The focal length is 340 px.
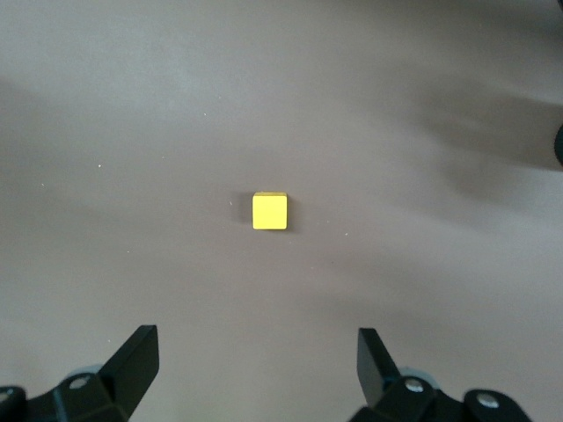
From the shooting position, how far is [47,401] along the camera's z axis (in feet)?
0.344

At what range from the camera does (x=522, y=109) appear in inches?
20.05

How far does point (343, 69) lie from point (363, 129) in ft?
0.307

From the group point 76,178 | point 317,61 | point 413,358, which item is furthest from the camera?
point 413,358

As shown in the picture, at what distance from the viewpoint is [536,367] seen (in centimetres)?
58.2

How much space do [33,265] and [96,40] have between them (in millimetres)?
386

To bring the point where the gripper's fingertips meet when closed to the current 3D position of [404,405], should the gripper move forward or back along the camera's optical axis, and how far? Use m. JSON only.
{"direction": "back", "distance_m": 0.068}

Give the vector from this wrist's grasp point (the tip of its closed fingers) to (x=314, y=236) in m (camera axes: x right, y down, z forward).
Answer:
(0.061, -0.020, 0.391)

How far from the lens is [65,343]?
602mm

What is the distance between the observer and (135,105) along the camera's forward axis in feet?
1.725

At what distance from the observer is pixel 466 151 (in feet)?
1.716

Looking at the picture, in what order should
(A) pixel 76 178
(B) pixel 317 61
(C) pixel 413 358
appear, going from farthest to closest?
(C) pixel 413 358 → (A) pixel 76 178 → (B) pixel 317 61

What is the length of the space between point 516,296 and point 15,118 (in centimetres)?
86.4

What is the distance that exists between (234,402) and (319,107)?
532 millimetres

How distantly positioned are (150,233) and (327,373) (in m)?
0.389

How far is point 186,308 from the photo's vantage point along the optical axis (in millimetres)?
583

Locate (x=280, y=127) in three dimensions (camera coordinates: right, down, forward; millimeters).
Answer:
(-5, -130, 526)

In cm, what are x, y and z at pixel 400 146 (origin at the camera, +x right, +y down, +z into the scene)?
(18.1, -10.2, 52.5)

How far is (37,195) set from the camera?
1.823 ft

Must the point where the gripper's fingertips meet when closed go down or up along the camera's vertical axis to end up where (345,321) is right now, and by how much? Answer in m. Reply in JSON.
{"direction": "down", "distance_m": 0.126}

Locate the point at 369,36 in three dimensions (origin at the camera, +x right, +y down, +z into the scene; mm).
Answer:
(126, -259, 498)

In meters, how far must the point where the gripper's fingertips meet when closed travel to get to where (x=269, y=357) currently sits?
0.472

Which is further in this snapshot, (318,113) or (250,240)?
(250,240)

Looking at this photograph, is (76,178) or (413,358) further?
(413,358)

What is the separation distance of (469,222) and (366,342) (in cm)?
48.4

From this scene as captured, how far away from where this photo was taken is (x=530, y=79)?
0.501 meters

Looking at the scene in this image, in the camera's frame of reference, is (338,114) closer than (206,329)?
Yes
